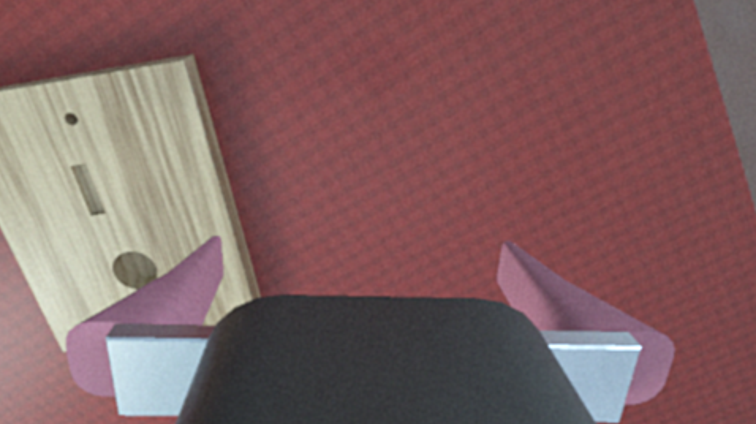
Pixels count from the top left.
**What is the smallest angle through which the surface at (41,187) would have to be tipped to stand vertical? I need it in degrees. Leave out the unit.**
90

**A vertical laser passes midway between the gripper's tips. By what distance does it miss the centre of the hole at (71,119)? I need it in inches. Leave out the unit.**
6

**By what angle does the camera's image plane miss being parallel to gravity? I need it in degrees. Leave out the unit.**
63

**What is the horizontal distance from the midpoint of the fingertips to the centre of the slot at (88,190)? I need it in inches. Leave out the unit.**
6

